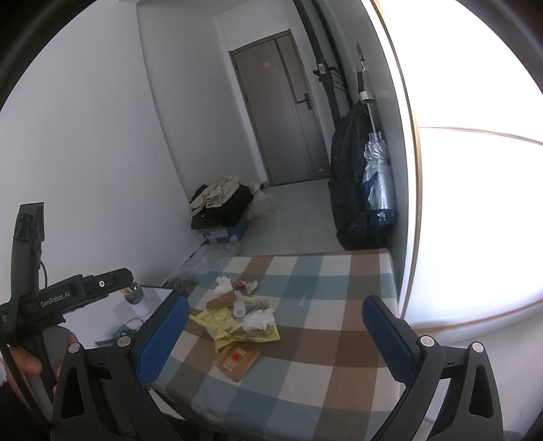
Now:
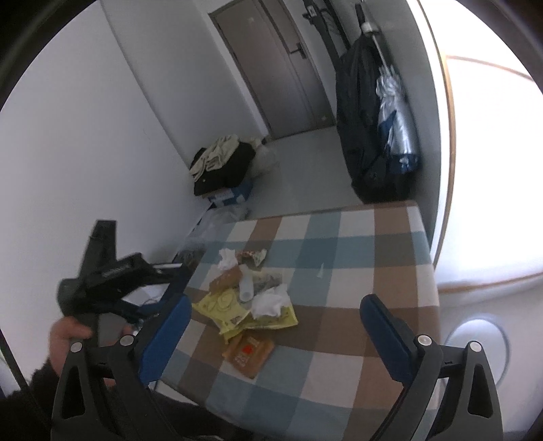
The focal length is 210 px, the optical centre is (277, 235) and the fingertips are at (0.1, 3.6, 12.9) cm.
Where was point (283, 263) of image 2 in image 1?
[271, 293]
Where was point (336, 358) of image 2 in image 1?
[310, 366]
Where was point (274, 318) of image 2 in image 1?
[262, 331]
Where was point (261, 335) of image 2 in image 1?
[248, 346]
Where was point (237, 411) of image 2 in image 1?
[221, 409]
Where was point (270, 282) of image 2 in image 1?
[259, 306]
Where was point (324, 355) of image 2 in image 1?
[301, 364]
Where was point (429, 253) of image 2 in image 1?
[395, 290]
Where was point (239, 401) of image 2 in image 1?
[224, 400]
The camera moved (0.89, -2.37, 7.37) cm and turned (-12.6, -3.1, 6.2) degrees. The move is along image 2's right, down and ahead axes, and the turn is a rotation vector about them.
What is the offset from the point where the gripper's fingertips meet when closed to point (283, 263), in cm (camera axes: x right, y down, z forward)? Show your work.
Same point in image 1: (271, 293)
Lens distortion: too large to triangulate
Depth ~ 35.2 cm
Right of the camera = (x - centre x) * depth / focal length = (283 - 277) * 35.2 / 210 = 1.0 cm
Down from the camera = (y - centre y) * depth / focal length = (263 - 235) * 35.2 / 210 = 4.7 cm
Offset = (right, down, depth) - fingertips = (1.0, 4.7, 35.2) - (0.1, 3.6, 12.9) = (0.9, 1.1, 22.3) cm
Between the fingers? no
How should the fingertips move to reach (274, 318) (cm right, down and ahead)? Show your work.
Same point in image 1: (262, 331)
Lens distortion: too large to triangulate
Depth ~ 26.3 cm
Right of the camera ~ -0.3 cm
Down from the camera ~ 11.0 cm
Offset = (right, down, depth) - fingertips = (-0.3, 11.0, 26.3) - (0.1, 3.6, 12.9) = (-0.4, 7.4, 13.4) cm
Between the fingers? no
